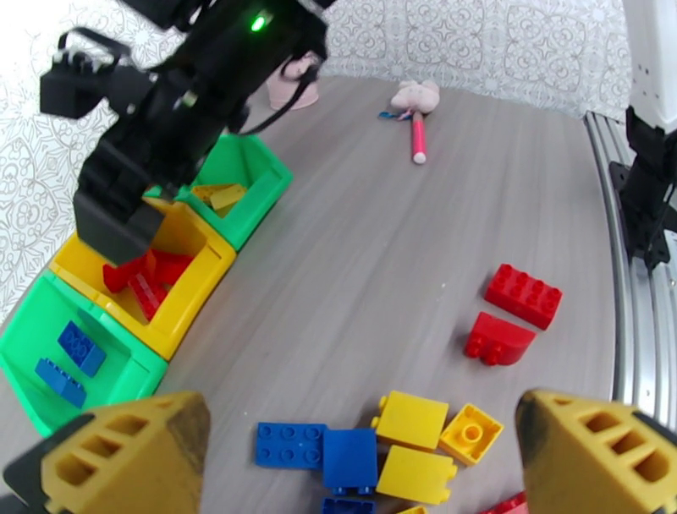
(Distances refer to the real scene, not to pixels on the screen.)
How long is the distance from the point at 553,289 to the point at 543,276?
4.0 centimetres

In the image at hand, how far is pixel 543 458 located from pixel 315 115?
580 mm

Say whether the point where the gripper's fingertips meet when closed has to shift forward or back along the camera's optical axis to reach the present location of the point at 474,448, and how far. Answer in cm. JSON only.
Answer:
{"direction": "forward", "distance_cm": 10.1}

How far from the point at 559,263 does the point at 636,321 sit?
0.349ft

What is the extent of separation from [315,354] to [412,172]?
25.4 centimetres

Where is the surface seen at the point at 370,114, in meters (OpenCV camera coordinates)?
(0.027, -0.213, 0.547)

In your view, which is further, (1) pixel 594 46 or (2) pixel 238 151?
(1) pixel 594 46

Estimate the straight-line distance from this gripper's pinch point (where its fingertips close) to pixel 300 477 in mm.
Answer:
158

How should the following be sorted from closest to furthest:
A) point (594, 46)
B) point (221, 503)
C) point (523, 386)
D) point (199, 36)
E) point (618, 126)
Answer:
point (199, 36), point (221, 503), point (523, 386), point (594, 46), point (618, 126)

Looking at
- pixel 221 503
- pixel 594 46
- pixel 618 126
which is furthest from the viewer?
pixel 618 126

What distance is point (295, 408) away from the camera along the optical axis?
9.30 inches

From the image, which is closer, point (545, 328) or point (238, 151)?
point (545, 328)

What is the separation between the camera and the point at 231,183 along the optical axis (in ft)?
1.37

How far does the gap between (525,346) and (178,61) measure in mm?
281

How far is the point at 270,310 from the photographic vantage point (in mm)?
300

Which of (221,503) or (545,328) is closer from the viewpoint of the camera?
(221,503)

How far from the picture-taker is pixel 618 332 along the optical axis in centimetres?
24.4

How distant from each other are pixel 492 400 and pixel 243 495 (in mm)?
192

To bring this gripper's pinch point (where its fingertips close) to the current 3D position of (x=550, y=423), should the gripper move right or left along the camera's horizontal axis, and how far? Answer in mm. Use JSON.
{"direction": "right", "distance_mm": 49}

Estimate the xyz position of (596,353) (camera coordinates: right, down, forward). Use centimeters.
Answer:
(20.5, 9.1, 23.3)

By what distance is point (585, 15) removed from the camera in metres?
0.43

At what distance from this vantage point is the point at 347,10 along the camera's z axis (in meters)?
0.65

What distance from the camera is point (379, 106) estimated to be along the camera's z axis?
56.6 cm

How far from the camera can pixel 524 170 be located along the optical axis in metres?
0.41

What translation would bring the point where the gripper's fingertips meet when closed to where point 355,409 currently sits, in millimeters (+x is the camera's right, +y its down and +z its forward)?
(-1, 68, 142)

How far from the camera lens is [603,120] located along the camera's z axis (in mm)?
533

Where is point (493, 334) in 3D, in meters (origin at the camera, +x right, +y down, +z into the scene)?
(0.099, 0.062, 0.229)
